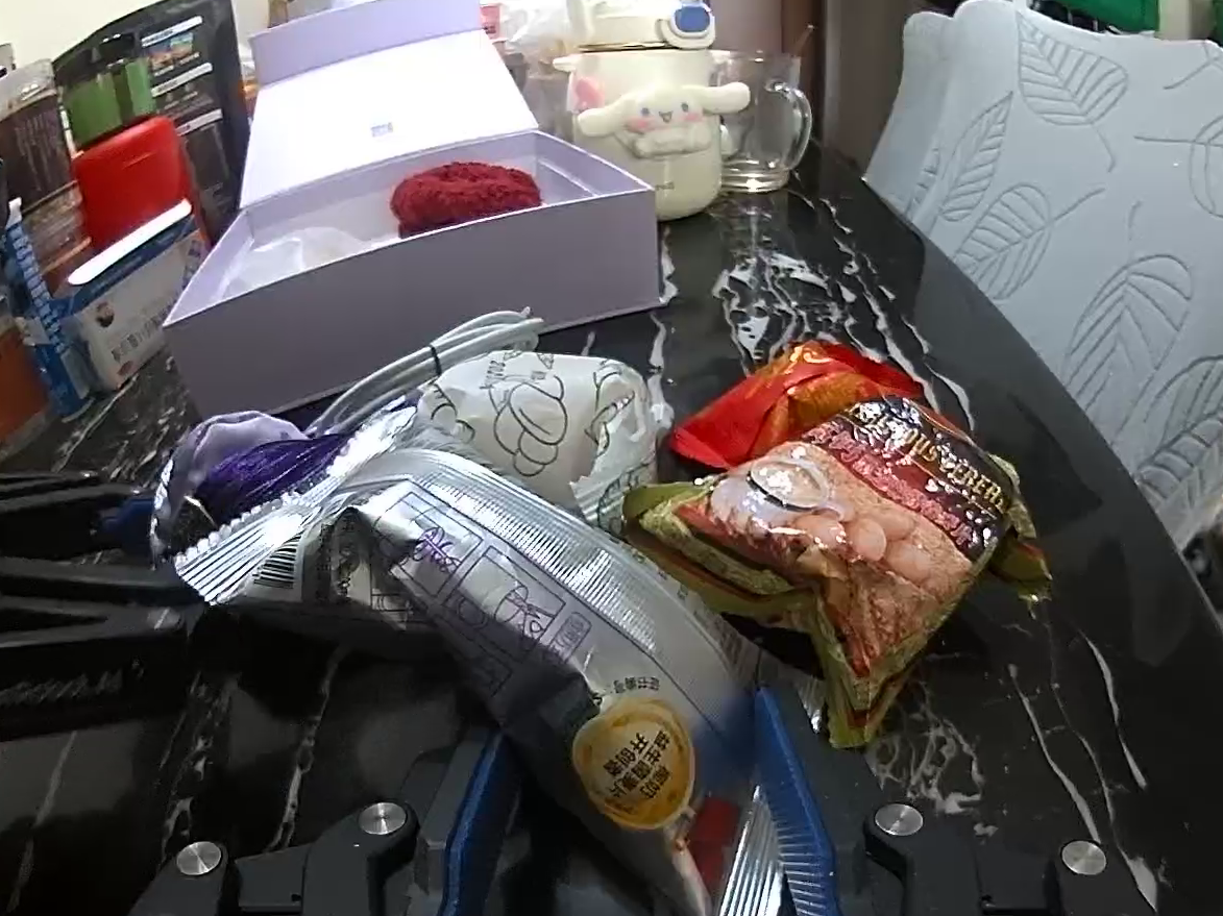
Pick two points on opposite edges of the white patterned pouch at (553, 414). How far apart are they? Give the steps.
True size ≈ 5.5 cm
Opposite edges: (457, 364), (654, 467)
Apparent size = √((654 − 457)² + (467 − 364)²) = 222 px
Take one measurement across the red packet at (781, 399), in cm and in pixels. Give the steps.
True size ≈ 7.1 cm
Opposite edges: (671, 441), (882, 361)
Apparent size = √((882 − 671)² + (441 − 361)²) = 226 px
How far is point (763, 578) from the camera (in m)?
0.132
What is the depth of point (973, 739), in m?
0.131
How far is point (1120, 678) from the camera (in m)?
0.136
